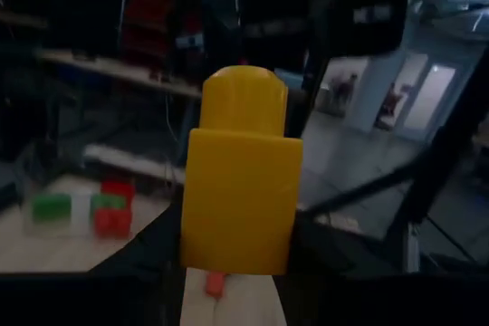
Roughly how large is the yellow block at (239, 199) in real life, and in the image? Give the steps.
True span ≈ 3.8 cm
Opposite edges: (233, 273), (246, 134)
Span in pixels = √((246 - 233)² + (273 - 134)²) = 140 px
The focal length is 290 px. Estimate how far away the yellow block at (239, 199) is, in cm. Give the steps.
Depth = focal length · true span / span in pixels = 290 · 3.8 / 140 = 7.9 cm
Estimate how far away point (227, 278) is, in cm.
47.9
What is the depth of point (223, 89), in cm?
8.4
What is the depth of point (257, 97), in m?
0.08
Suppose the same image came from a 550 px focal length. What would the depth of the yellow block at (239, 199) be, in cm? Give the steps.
Depth = focal length · true span / span in pixels = 550 · 3.8 / 140 = 14.9 cm
